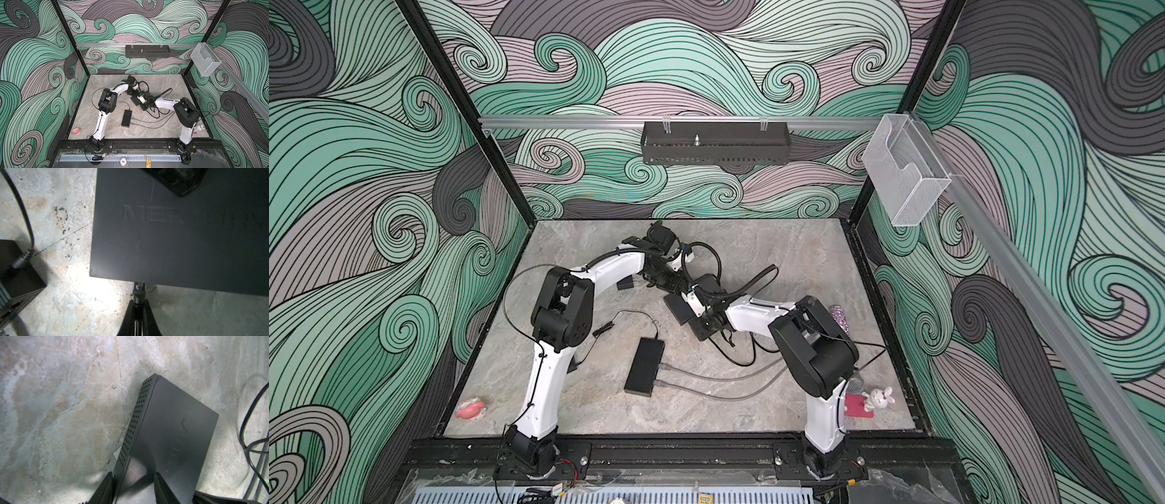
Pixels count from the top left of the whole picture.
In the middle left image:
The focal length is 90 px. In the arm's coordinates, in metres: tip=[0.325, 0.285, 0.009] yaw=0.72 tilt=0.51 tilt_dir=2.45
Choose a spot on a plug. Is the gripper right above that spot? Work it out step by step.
Plug: at (139, 294)
Spot straight below the gripper: (137, 304)
Error right in the picture ≈ 0.003 m
Error up in the picture ≈ 0.014 m
Picture right, in the arm's axes = (cos(yaw), sin(yaw)) = (cos(0.72), sin(0.72)) = (0.752, 0.659)
Picture up, in the arm's axes = (-sin(yaw), cos(yaw)) = (-0.659, 0.752)
Move = error right · picture right + error up · picture up = 0.003 · (0.752, 0.659) + 0.014 · (-0.659, 0.752) = (-0.007, 0.013) m
Goal = tip + move = (0.325, 0.285) + (-0.007, 0.013) = (0.318, 0.298) m
Length of the move = √((-0.007)² + 0.013²) = 0.015 m
Lined up (within 0.02 m)? 0.015 < 0.02, so yes
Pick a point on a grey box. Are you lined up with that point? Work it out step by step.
Grey box: at (174, 247)
Spot straight below the gripper: (137, 304)
Error right in the picture ≈ 0.033 m
Error up in the picture ≈ 0.051 m
Picture right, in the arm's axes = (cos(yaw), sin(yaw)) = (cos(0.72), sin(0.72)) = (0.752, 0.659)
Picture up, in the arm's axes = (-sin(yaw), cos(yaw)) = (-0.659, 0.752)
Move = error right · picture right + error up · picture up = 0.033 · (0.752, 0.659) + 0.051 · (-0.659, 0.752) = (-0.009, 0.060) m
Goal = tip + move = (0.325, 0.285) + (-0.009, 0.060) = (0.316, 0.345) m
Length of the move = √((-0.009)² + 0.060²) = 0.061 m
Lined up (within 0.02 m)? 0.061 ≥ 0.02, so no
